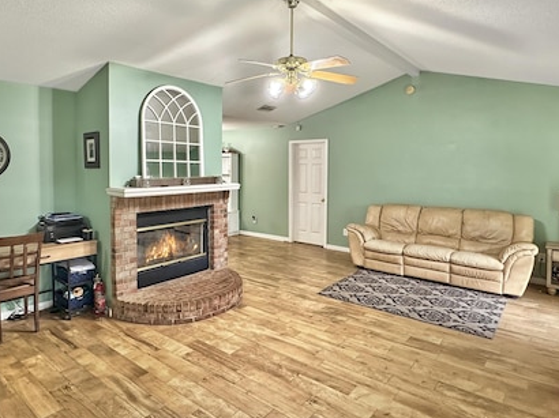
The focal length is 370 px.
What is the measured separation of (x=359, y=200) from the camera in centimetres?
697

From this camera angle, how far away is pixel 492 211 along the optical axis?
5.55 meters

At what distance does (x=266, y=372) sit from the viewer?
290cm

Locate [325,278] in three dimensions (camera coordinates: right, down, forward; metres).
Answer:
(0.62, 0.99, 5.41)

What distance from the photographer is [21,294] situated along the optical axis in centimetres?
323

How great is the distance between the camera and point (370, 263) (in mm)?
5755

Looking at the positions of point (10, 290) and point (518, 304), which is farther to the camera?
point (518, 304)

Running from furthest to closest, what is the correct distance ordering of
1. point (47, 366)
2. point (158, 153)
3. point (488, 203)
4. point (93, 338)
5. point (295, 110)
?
point (295, 110) > point (488, 203) > point (158, 153) > point (93, 338) > point (47, 366)

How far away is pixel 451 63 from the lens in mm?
4868

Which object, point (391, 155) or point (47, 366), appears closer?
point (47, 366)

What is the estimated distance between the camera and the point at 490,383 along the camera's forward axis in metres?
2.91

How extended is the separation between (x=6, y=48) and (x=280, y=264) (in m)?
4.54

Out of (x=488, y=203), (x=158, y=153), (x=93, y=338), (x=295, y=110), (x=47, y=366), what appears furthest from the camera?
(x=295, y=110)

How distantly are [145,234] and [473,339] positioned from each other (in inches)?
139

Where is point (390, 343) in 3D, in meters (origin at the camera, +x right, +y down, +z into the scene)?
(0.98, 1.22, 3.46)

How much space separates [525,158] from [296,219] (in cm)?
401

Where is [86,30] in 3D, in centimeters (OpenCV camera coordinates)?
(-164, -150, 300)

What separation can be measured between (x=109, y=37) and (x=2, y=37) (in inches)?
32.6

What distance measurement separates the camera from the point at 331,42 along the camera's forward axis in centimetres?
427

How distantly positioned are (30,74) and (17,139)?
0.70m

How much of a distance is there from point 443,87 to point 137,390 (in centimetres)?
583

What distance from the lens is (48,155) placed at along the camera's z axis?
13.0ft

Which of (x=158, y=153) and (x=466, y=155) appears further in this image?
(x=466, y=155)
